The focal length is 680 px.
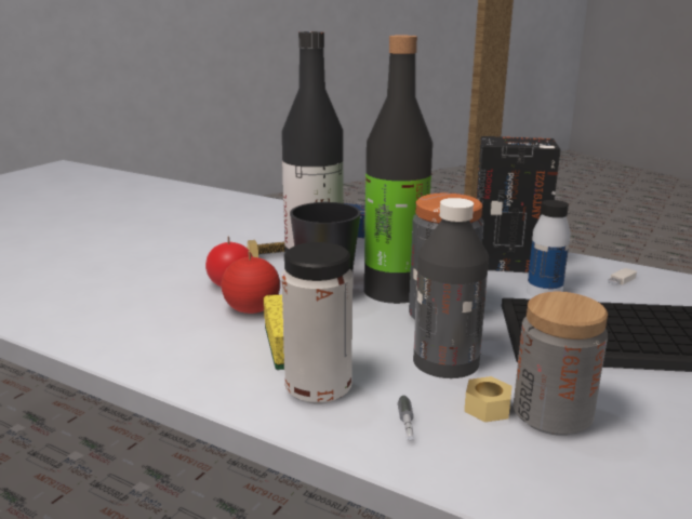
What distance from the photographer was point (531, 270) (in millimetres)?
825

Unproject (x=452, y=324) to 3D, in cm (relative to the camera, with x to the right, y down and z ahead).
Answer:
(9.9, 6.1, 63.4)

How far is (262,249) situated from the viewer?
0.937m

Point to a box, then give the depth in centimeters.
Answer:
[514,196], 86.6 centimeters

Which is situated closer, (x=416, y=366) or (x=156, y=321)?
(x=416, y=366)

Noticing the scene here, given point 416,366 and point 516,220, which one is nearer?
point 416,366

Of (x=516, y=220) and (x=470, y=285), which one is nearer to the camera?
(x=470, y=285)

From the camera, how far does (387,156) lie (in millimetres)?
748

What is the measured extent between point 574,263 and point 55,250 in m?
0.728

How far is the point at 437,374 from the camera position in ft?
2.153

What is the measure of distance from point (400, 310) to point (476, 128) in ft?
6.883

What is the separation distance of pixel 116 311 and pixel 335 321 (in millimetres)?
328

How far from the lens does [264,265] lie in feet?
2.513

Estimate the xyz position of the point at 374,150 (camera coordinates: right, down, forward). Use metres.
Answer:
(0.032, -0.121, 0.757)

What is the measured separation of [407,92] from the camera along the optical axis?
743 mm

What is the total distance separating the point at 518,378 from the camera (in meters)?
0.582

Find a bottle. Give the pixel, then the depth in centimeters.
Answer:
(395, 178), 75.5 centimeters

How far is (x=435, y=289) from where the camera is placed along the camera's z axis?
62.7 centimetres

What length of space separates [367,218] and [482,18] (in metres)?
2.060
